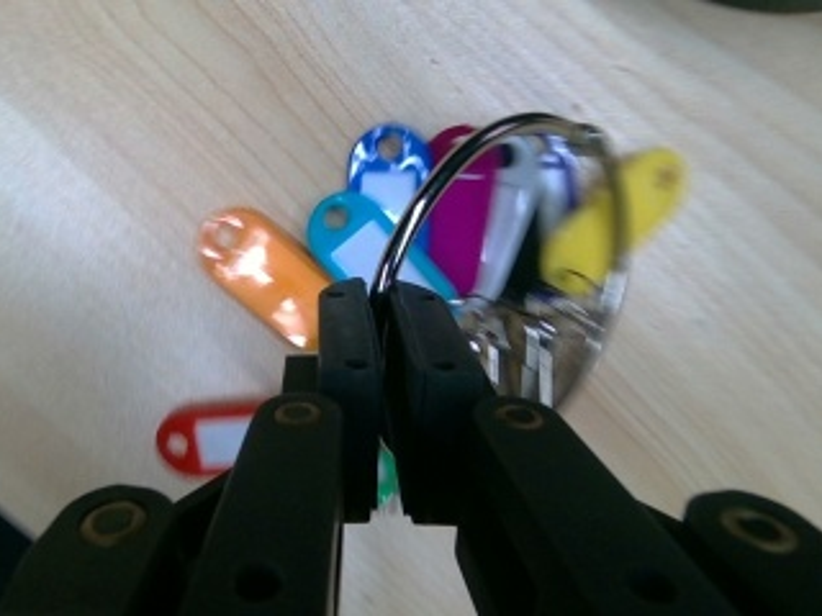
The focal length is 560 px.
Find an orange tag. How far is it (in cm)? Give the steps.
Position in the image: (260, 265)
Endpoints: (242, 304), (296, 241)
Size in pixels = √((296 − 242)² + (304 − 241)²) = 83 px
Actual size ≈ 2.2 cm
Distance from the camera = focal length × actual size / size in pixels = 560 × 2.2 / 83 = 14.8 cm
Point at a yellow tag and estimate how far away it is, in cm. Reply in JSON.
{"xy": [579, 247], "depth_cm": 15.5}
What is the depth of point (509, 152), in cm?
14.9
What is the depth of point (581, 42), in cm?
15.1
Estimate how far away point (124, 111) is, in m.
0.152
